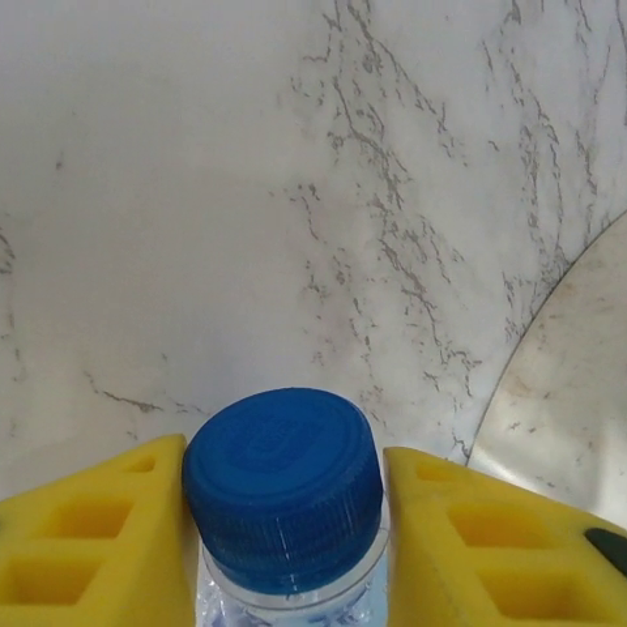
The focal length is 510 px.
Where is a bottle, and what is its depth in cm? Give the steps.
Location: (281, 480)
Edge pixels: (190, 507), (383, 507)
Size in the image = 383 - 190 = 193 px
Real size ≈ 3.1 cm
Depth = focal length · real size / size in the image = 510 · 3.1 / 193 = 8.2 cm
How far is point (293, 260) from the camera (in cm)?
10.9
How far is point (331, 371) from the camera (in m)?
0.123
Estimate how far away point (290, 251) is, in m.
0.108
